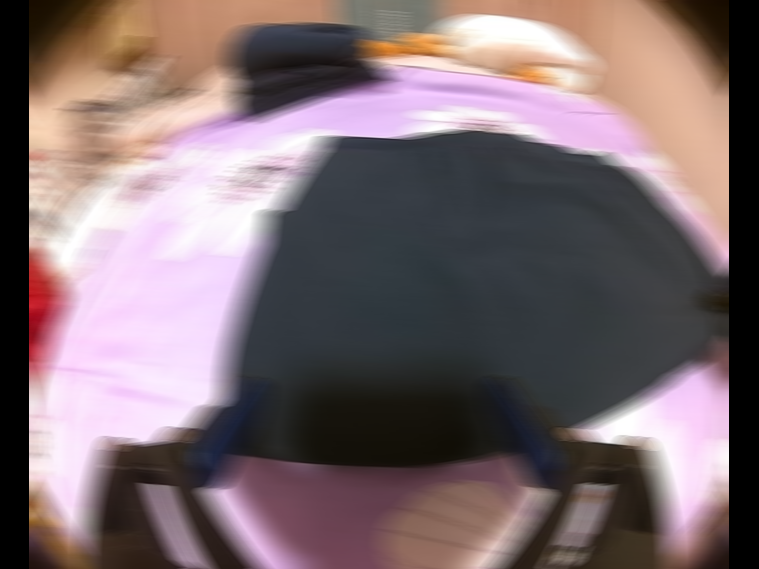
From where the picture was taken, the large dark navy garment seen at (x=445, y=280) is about 153 mm away.
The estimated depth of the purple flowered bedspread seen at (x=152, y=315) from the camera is 174 mm.
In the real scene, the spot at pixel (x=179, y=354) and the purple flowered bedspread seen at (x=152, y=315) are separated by 65 mm, point to point.
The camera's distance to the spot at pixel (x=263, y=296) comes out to 152 mm.
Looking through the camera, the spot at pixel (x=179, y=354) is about 152 mm away.
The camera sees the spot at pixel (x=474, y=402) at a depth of 114 mm.
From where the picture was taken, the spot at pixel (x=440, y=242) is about 172 mm away.
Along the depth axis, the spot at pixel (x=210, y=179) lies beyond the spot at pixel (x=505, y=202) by 97 mm.
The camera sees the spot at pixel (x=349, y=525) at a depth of 96 mm.
